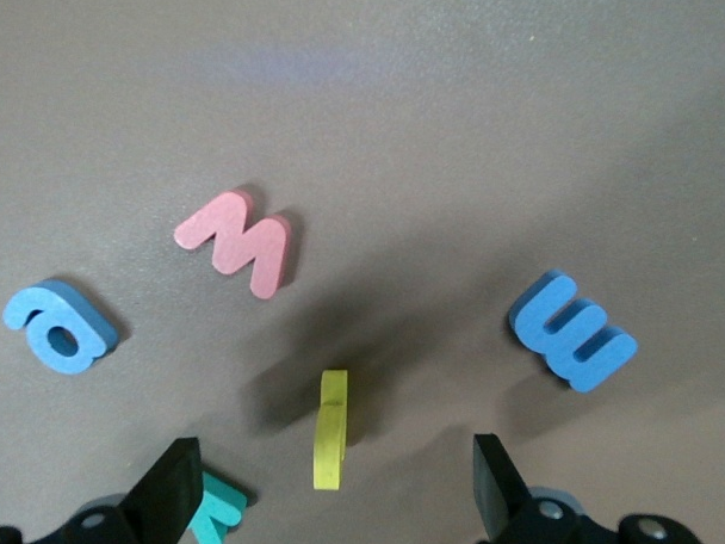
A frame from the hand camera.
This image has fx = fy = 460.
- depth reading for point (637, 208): 13.6 cm.
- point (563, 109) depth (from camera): 13.0 cm.
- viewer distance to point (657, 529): 9.2 cm.
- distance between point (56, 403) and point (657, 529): 19.1 cm.
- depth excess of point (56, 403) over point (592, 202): 3.5 cm.
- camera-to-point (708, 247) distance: 13.7 cm.
